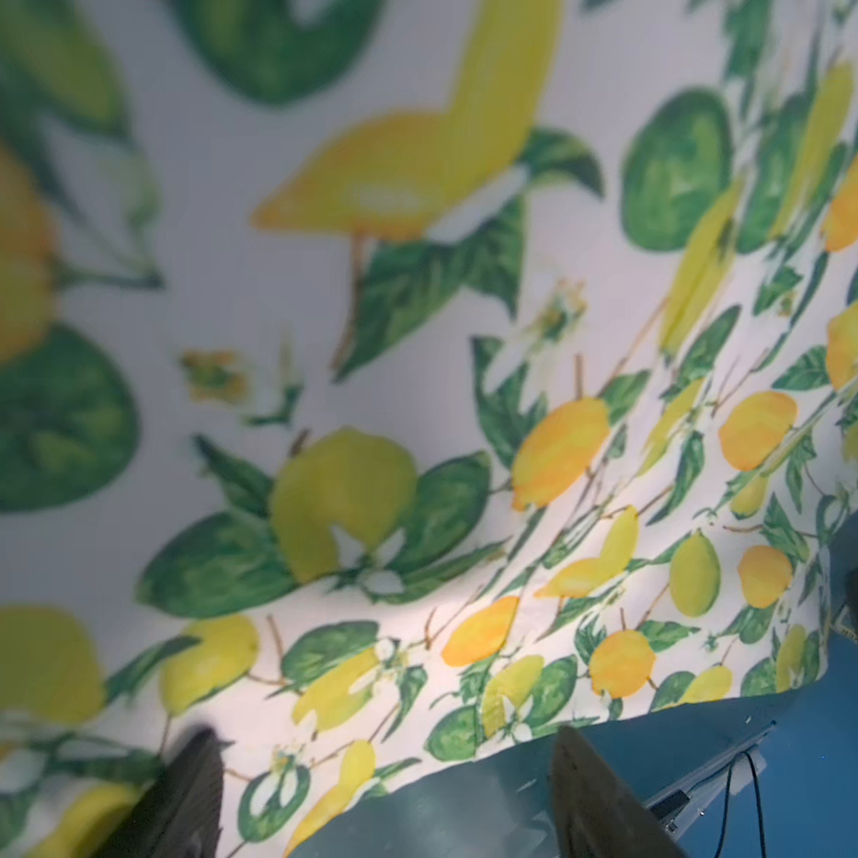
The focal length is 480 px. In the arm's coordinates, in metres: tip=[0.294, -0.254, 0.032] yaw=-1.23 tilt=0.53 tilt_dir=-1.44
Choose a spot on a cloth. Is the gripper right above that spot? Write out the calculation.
Cloth: at (330, 380)
Spot straight below the gripper: (369, 681)
Gap right in the picture ~ -0.004 m
Gap up in the picture ~ 0.066 m
Picture right, in the arm's axes = (cos(yaw), sin(yaw)) = (cos(-1.23), sin(-1.23)) = (0.334, -0.942)
Picture up, in the arm's axes = (-sin(yaw), cos(yaw)) = (0.942, 0.334)
Move = gap right * picture right + gap up * picture up = -0.004 * (0.334, -0.942) + 0.066 * (0.942, 0.334) = (0.061, 0.026) m
New position = tip + move = (0.294, -0.254) + (0.061, 0.026) = (0.355, -0.228) m
Distance to move = sqrt(0.061**2 + 0.026**2) = 0.066 m
Lined up (within 0.02 m)? 0.066 >= 0.02, so no
